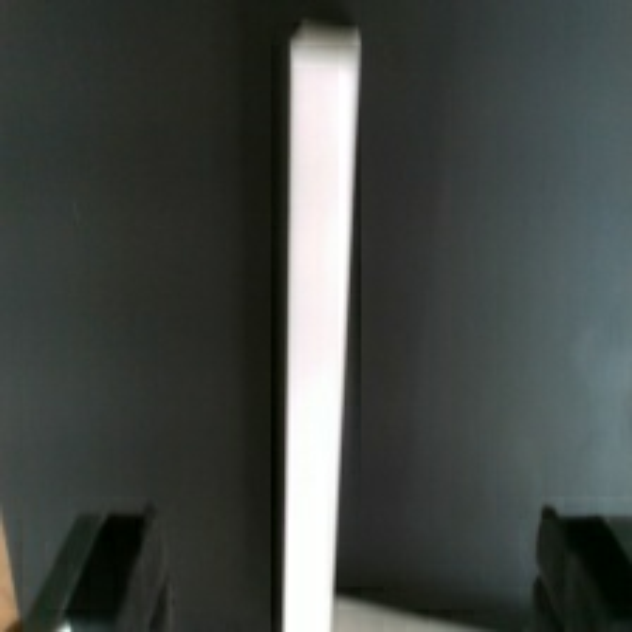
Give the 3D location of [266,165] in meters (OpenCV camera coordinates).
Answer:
(-0.021, -0.032, 0.176)

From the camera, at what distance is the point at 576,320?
0.582 ft

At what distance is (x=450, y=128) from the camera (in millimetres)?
165

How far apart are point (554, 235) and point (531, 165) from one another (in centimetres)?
1.9

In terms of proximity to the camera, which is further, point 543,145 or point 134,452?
point 134,452

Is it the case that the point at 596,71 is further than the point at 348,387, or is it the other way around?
the point at 348,387

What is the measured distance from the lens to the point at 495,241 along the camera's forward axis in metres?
0.173

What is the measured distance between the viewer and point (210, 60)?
16.8 cm

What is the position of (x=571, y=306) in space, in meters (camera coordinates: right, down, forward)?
(0.099, -0.001, 0.176)

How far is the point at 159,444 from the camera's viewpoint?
214 mm

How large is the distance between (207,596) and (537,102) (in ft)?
0.655

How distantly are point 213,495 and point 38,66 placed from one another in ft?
0.417

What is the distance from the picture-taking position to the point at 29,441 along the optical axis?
22.2cm

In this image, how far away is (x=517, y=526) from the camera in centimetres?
20.4

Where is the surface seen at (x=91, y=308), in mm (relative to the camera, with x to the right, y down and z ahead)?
(-102, -1, 200)

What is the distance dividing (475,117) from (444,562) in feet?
0.390

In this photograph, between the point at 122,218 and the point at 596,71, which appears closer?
the point at 596,71

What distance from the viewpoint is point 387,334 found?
18.7 centimetres

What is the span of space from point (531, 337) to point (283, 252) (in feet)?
0.337

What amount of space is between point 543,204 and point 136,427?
0.606 ft

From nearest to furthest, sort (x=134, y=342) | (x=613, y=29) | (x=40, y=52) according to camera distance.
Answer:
1. (x=613, y=29)
2. (x=40, y=52)
3. (x=134, y=342)

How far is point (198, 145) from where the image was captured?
0.177 m

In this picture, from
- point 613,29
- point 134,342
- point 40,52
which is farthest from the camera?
point 134,342
